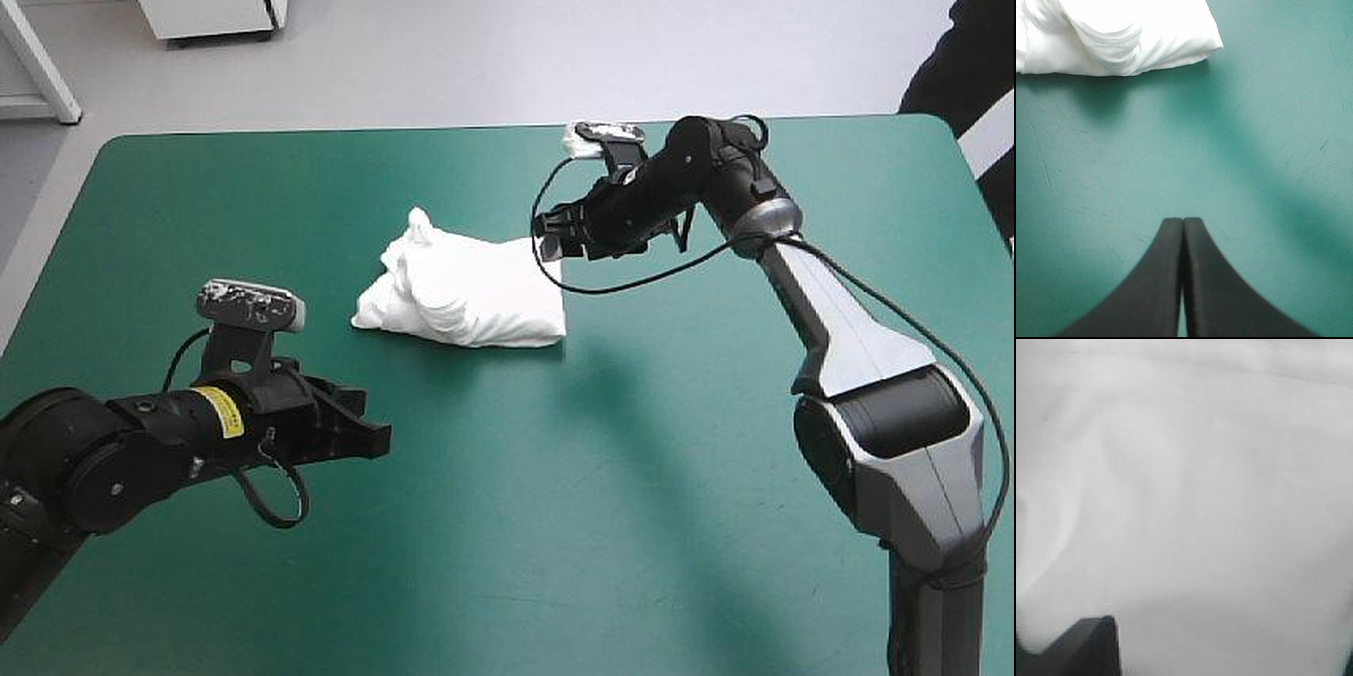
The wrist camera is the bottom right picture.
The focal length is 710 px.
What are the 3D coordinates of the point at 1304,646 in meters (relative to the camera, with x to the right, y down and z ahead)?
(0.036, 0.041, 0.212)

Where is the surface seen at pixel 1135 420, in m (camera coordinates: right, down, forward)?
(-0.016, -0.029, 0.241)

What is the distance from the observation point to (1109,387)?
0.244 meters

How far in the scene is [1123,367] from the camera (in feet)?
0.793

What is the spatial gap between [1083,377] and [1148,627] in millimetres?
87

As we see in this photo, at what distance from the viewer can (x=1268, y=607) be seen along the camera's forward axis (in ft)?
0.710

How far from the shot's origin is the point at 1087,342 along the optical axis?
244 millimetres

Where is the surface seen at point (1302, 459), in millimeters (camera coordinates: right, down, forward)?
(36, -14, 212)

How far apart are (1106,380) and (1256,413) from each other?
0.184 feet

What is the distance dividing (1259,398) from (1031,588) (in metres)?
0.099

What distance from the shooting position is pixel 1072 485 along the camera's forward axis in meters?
0.248

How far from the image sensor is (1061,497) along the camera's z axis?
0.815 feet

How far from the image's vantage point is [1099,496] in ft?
0.804

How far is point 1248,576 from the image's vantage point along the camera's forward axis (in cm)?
21.9

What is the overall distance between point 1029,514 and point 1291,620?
96mm

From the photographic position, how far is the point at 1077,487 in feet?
0.814

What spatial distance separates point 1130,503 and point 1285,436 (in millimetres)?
58
